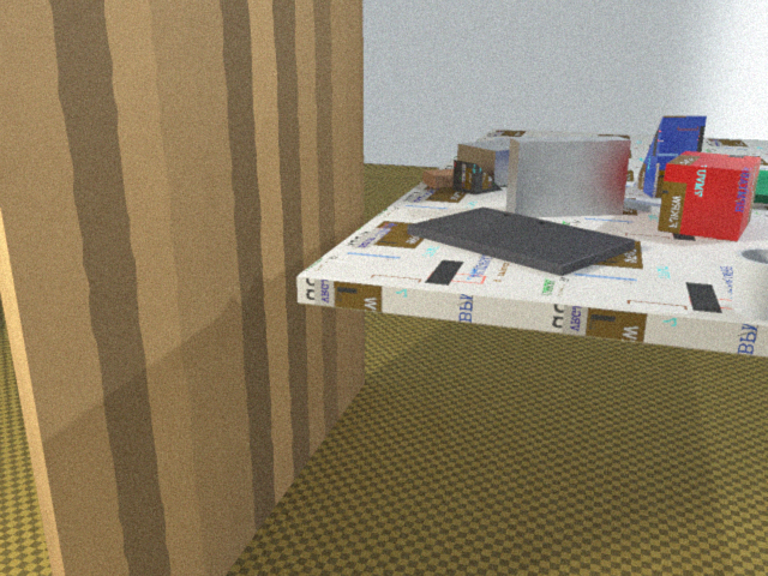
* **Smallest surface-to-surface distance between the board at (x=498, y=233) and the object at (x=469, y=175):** 11.7cm
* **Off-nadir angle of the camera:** 71 deg
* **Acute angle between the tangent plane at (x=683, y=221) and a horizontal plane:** 90 deg
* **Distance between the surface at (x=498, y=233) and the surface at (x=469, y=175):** 25.5cm
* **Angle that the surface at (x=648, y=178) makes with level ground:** 89 deg
